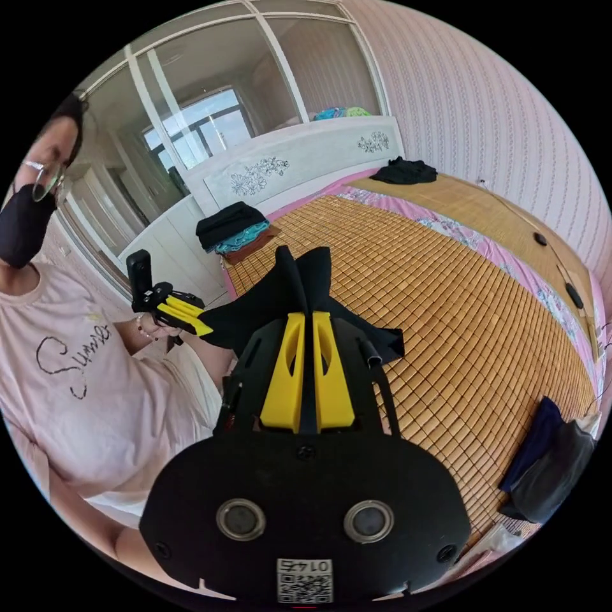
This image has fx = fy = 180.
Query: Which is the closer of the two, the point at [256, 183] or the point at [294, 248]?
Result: point at [294, 248]
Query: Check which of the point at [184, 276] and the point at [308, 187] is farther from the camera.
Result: point at [184, 276]
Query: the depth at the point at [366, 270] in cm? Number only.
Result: 68.8
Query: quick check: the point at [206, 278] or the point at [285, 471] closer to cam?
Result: point at [285, 471]
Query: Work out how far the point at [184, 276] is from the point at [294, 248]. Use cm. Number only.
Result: 130.9
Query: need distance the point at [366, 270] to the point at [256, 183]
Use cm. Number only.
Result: 113.1
